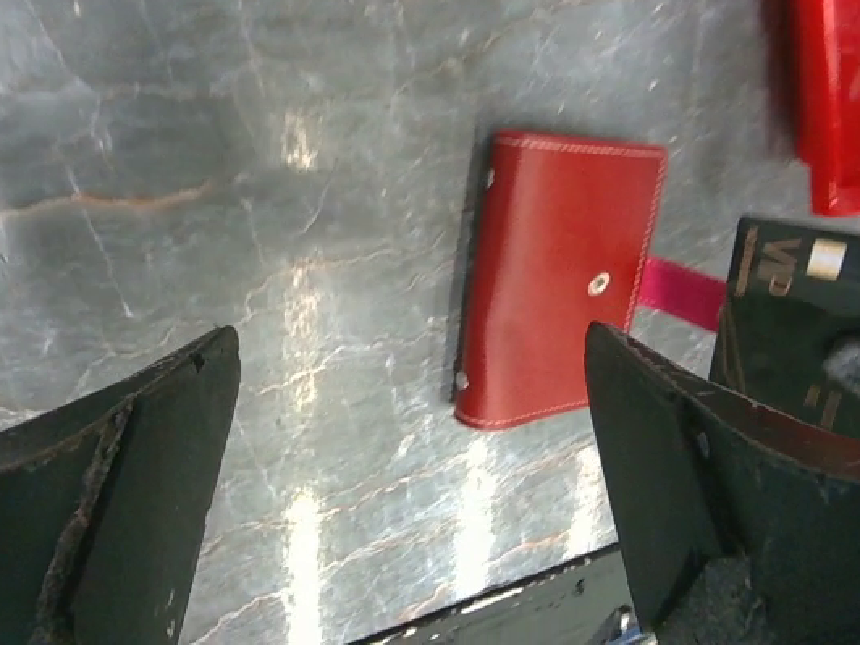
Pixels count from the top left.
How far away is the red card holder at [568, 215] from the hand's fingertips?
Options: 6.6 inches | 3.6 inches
3.6 inches
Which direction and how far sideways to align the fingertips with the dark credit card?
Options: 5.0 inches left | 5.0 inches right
5.0 inches right
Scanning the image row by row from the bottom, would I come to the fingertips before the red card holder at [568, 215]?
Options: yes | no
yes
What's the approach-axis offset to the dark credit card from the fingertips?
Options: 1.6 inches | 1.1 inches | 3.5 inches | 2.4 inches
1.6 inches
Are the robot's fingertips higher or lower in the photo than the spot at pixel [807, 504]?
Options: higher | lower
higher
